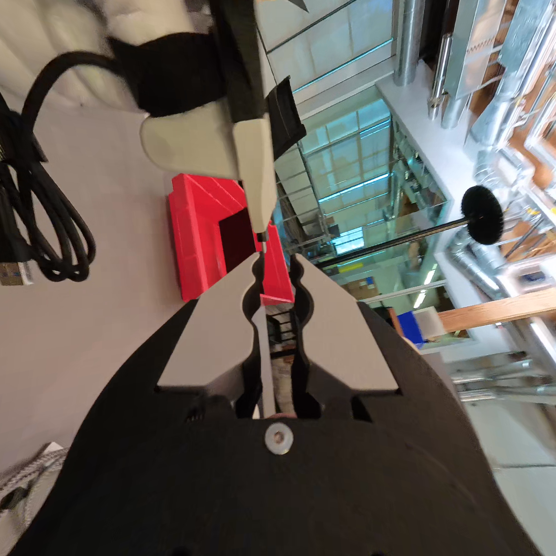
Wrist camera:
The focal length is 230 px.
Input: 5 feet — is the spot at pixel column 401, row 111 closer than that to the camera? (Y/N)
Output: N
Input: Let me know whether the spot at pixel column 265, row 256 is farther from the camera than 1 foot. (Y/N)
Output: Y
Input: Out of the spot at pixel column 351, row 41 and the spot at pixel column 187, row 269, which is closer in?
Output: The spot at pixel column 187, row 269 is nearer the lens.
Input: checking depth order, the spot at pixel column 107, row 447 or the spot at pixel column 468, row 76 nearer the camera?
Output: The nearer one is the spot at pixel column 107, row 447.
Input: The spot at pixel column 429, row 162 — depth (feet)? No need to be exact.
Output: Looks like 10 feet.
